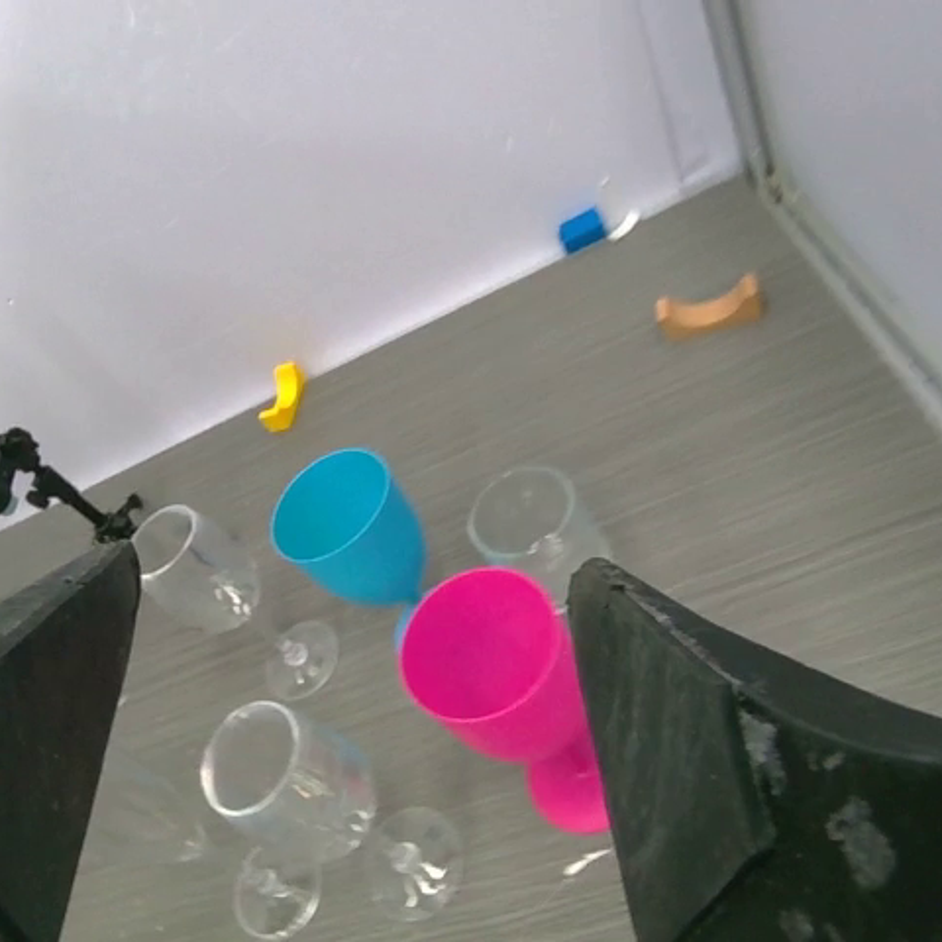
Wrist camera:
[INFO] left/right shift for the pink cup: 2.8 in to the right
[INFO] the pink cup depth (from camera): 18.3 in
